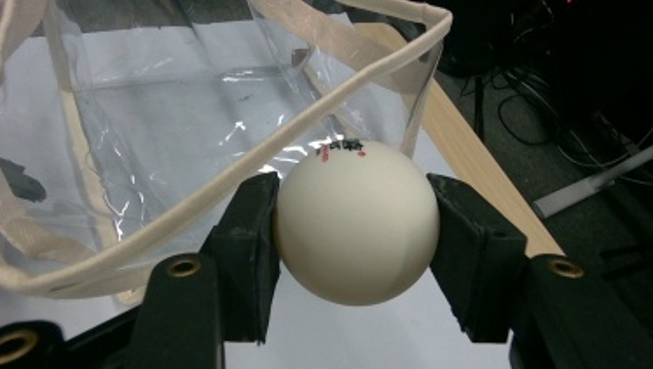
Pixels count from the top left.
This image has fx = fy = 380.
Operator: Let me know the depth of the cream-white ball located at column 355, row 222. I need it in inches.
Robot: 3.1in
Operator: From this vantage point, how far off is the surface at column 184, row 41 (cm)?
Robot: 39.7cm
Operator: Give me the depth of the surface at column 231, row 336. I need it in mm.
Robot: 75mm
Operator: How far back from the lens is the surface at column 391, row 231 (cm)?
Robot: 8.0cm
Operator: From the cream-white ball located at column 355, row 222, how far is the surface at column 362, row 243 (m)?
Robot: 0.005m
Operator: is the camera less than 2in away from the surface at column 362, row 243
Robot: nope
